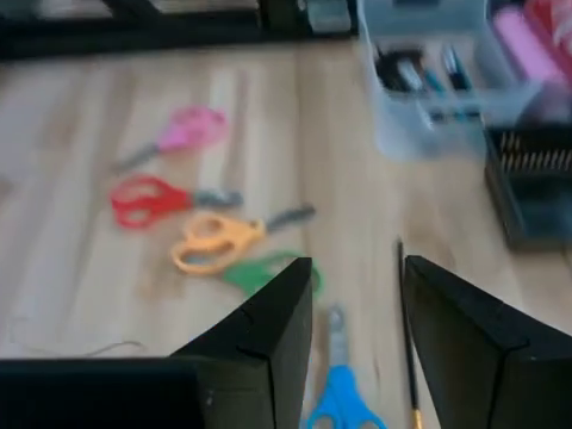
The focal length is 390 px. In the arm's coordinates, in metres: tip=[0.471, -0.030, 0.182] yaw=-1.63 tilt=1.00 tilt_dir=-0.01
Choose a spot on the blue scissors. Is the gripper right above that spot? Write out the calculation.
Blue scissors: pixel (343, 406)
Going straight down, the gripper lands at: (365, 403)
Offset right in the image ≈ -0.015 m
Offset up in the image ≈ -0.002 m
Image right, in the arm's axes = (cos(yaw), sin(yaw)) = (cos(-1.63), sin(-1.63)) = (-0.059, -0.998)
Image up, in the arm's axes = (-sin(yaw), cos(yaw)) = (0.998, -0.059)
Move = offset right * image right + offset up * image up = -0.015 * (-0.059, -0.998) + (-0.002) * (0.998, -0.059) = (-0.001, 0.015) m
New position = tip + move = (0.471, -0.030) + (-0.001, 0.015) = (0.470, -0.015) m
Length of the move = sqrt((-0.001)^2 + 0.015^2) = 0.015 m
Lined up (within 0.02 m)? 0.015 < 0.02, so yes
